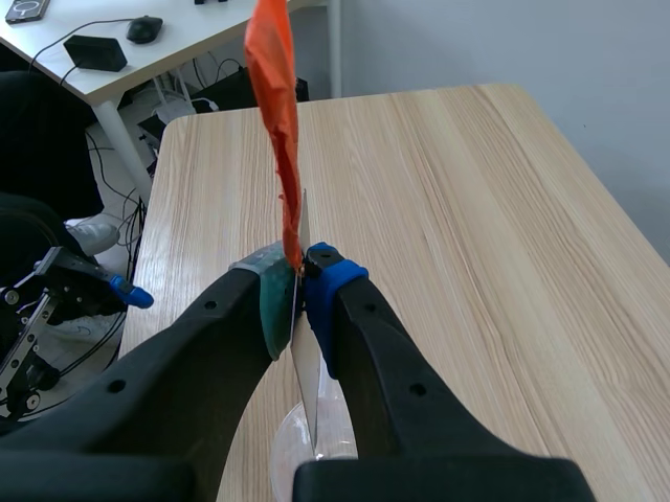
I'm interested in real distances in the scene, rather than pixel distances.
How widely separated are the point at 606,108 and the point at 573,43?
149mm

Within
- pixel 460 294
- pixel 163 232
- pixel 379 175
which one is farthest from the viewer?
pixel 379 175

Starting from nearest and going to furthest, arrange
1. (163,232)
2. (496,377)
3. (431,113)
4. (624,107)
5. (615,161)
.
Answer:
1. (496,377)
2. (163,232)
3. (431,113)
4. (624,107)
5. (615,161)

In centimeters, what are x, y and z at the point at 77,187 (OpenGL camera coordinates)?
(-66.5, 15.4, -102.1)

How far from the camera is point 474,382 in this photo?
0.386 metres

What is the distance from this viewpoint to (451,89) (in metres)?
0.702

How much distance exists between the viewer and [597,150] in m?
0.894

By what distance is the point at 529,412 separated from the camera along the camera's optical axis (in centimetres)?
36.6

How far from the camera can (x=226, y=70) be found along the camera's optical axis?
141.3 cm

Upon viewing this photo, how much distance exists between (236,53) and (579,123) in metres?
1.040

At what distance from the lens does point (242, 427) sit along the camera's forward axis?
14.48 inches

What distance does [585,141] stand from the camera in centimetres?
90.4

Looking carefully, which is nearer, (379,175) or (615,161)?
(379,175)

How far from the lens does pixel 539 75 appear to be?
904 mm

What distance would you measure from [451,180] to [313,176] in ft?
0.626

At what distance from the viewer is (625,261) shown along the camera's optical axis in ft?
1.525

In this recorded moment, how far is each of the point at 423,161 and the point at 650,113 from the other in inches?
20.95

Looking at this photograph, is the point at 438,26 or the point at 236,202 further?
the point at 438,26

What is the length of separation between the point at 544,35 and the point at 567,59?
70 mm

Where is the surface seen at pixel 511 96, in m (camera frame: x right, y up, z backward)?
(0.285, 0.256, -0.683)

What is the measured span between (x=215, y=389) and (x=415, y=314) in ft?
1.211

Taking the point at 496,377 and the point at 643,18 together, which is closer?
the point at 496,377

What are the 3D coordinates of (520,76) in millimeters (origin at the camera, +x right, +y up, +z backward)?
(414, 399, -939)
